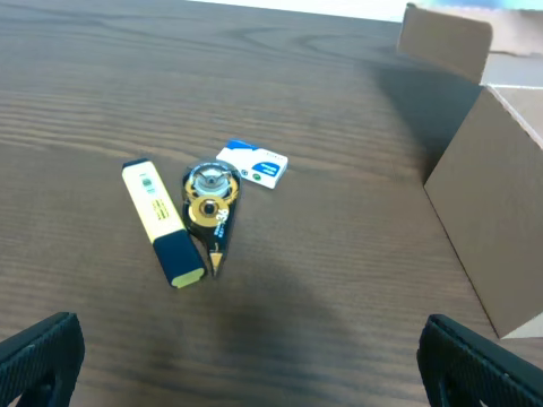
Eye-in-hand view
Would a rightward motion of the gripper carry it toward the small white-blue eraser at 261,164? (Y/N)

Y

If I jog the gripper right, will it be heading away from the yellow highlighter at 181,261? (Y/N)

Y

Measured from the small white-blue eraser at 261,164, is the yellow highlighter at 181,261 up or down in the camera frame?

Down

